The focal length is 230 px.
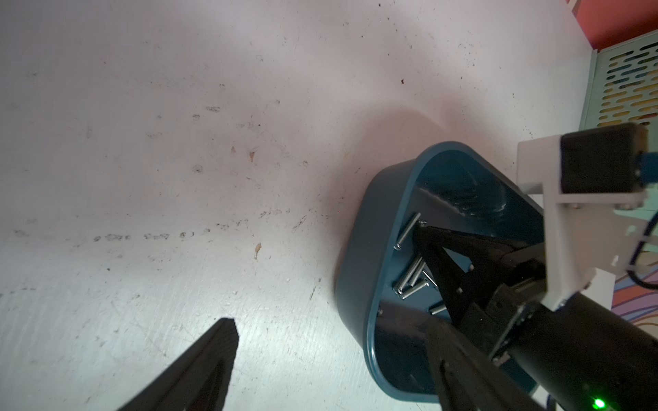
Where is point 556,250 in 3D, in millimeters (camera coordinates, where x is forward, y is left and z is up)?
(135, -133, -26)

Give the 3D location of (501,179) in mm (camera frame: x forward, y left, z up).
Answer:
(183, -137, 17)

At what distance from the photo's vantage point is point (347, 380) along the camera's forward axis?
0.20 meters

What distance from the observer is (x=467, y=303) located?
0.578 feet

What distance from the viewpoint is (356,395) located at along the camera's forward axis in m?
0.21

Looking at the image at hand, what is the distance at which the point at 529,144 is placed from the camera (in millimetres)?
149

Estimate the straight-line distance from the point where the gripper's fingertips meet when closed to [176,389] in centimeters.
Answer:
5.3

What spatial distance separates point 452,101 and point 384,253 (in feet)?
0.67

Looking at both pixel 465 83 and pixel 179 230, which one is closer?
pixel 179 230

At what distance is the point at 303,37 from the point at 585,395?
0.27 m

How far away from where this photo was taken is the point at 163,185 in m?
0.14

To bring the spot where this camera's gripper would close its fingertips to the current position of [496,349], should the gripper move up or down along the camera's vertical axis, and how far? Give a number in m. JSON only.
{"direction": "down", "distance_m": 0.035}

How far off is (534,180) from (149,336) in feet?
0.84

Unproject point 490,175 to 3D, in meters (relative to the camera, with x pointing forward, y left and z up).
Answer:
(0.181, -0.127, 0.020)

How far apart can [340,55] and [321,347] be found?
227 millimetres

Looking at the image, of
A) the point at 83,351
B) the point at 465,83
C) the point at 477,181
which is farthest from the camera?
the point at 465,83

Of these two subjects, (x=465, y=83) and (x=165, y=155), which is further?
(x=465, y=83)

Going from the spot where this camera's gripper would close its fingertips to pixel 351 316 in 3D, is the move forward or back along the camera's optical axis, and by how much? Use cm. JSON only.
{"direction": "forward", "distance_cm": 6.1}

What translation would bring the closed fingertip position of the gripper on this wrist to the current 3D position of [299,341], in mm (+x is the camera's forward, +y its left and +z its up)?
(87, 24, -53)

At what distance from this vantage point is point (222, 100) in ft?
0.50

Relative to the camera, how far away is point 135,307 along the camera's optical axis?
0.14m

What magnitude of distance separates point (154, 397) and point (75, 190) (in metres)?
0.12

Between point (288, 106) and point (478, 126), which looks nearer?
point (288, 106)

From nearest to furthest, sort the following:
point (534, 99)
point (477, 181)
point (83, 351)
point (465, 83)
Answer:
point (83, 351)
point (477, 181)
point (465, 83)
point (534, 99)

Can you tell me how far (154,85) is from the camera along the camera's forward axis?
13.6 cm

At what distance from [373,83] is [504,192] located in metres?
0.14

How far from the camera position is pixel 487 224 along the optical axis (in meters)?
0.27
